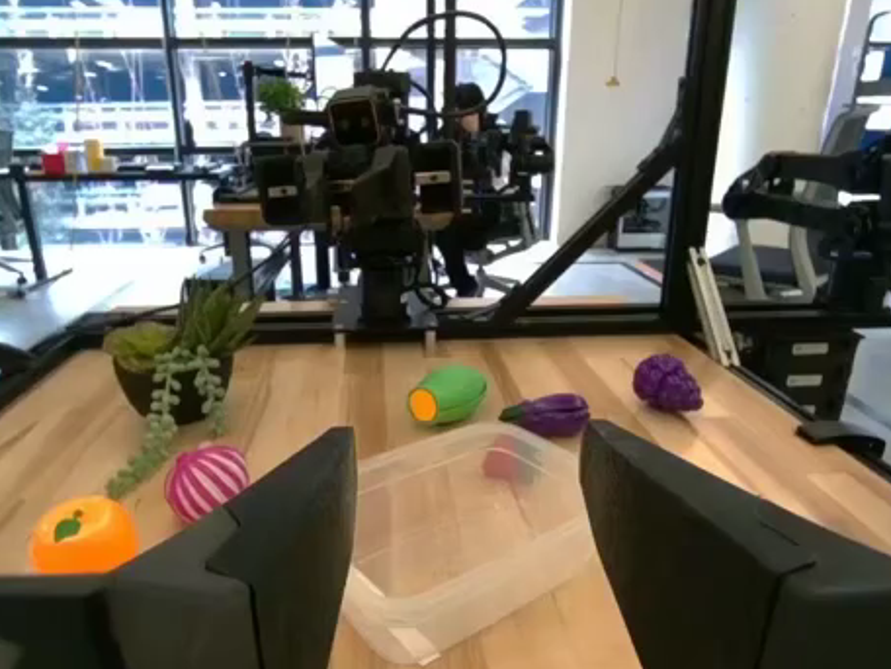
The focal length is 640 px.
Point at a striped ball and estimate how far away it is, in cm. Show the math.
Location: (208, 480)
Edge pixels: (169, 501), (239, 454)
Apparent size = √((239 - 169)² + (501 - 454)²) = 84 px
True size ≈ 5.1 cm
Depth = focal length × true size / apparent size = 640 × 5.1 / 84 = 38.9 cm
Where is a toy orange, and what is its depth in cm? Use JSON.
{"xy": [84, 540], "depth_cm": 33.6}
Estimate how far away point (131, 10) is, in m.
3.946
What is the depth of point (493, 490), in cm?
45.4
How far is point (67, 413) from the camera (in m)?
0.582
